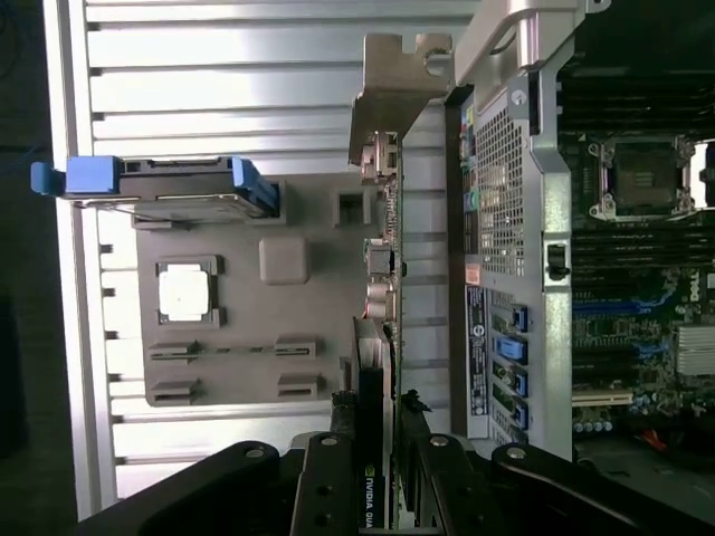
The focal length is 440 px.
Question: In terms of distance to the camera, which is greater: the surface at (x=565, y=47) or the gpu at (x=375, y=323)?
Answer: The surface at (x=565, y=47)

Question: Straight-line distance, the surface at (x=322, y=366) to the gpu at (x=375, y=323)?
Answer: About 26.8 centimetres

Question: depth of the surface at (x=658, y=180)
Answer: About 39.4 centimetres

Question: Judging from the image, how far is the open computer case at (x=503, y=166) from the surface at (x=135, y=195)?
Answer: About 23.3 centimetres

Question: What is the depth value of the open computer case at (x=503, y=166)?
Answer: About 30.0 centimetres

Question: How much is the distance from the surface at (x=565, y=47) to the surface at (x=154, y=288)?
Answer: About 36.5 centimetres

Question: What distance is the surface at (x=598, y=37) from the camera at?
Answer: About 31.0 centimetres

